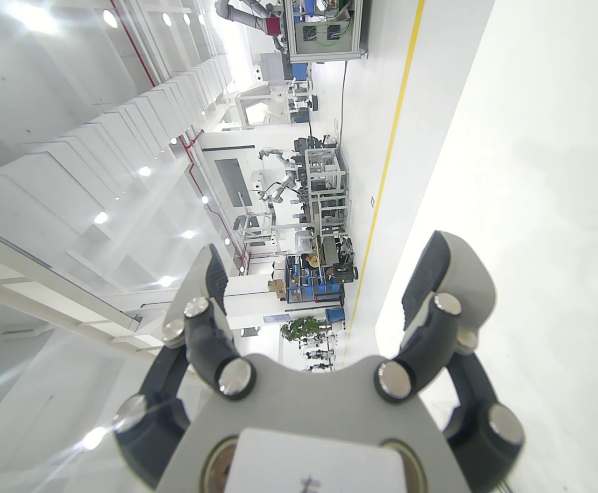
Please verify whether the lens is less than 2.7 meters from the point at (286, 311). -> No
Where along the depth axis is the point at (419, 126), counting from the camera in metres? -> 1.58
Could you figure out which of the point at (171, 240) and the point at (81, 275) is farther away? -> point at (171, 240)
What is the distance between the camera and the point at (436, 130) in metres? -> 1.40
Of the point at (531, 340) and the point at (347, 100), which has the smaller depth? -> point at (531, 340)
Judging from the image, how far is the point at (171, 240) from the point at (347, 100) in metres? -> 4.77
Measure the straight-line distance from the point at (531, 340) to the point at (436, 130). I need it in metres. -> 1.54
